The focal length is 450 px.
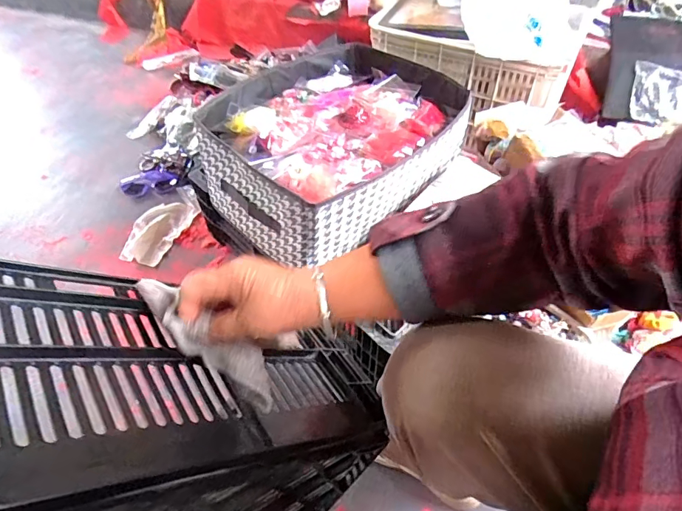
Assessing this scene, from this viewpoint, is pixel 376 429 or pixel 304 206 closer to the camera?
pixel 376 429

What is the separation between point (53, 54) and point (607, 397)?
2188mm

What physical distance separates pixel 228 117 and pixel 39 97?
1.260 m

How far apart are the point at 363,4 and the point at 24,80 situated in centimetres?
132.7

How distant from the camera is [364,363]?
0.745 metres

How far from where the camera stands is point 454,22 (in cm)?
111.4

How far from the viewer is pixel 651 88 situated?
1195 mm

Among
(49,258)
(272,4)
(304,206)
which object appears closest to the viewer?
(304,206)

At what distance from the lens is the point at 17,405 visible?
26.0cm

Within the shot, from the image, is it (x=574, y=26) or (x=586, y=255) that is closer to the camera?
(x=586, y=255)

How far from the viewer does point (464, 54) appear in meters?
1.079

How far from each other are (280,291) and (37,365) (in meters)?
0.168

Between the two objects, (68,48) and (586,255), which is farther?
(68,48)

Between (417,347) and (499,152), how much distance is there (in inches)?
25.96

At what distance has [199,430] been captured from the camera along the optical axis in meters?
0.329

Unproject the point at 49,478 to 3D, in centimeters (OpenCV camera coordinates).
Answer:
(-15.2, 11.7, 23.3)

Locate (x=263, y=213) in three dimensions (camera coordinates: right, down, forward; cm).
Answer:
(-12.5, -6.7, 71.8)

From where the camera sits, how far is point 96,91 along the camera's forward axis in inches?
64.59

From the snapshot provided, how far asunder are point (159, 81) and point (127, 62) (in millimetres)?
171

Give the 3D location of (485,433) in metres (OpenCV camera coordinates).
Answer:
(0.102, 0.126, 0.316)

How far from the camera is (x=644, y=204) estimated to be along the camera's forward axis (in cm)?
23.9

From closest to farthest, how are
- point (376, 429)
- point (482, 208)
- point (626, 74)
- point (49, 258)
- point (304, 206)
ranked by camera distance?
point (482, 208), point (376, 429), point (304, 206), point (49, 258), point (626, 74)

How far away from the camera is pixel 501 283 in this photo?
12.79 inches
